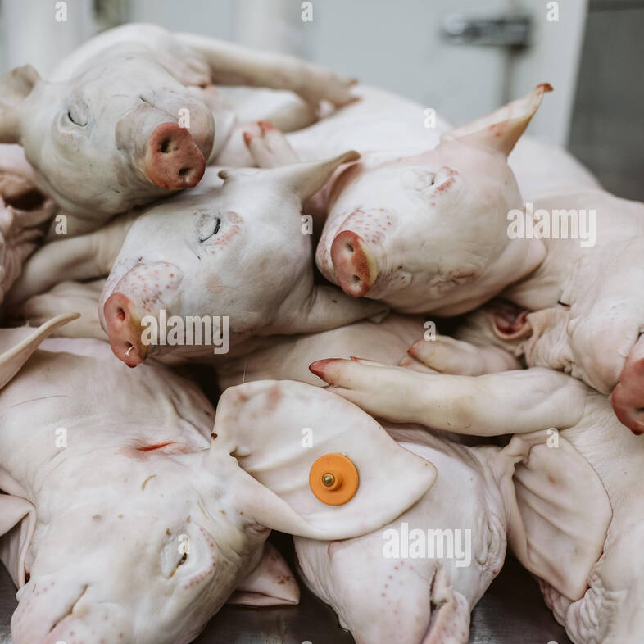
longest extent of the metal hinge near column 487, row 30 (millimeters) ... 130
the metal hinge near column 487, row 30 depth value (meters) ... 1.903
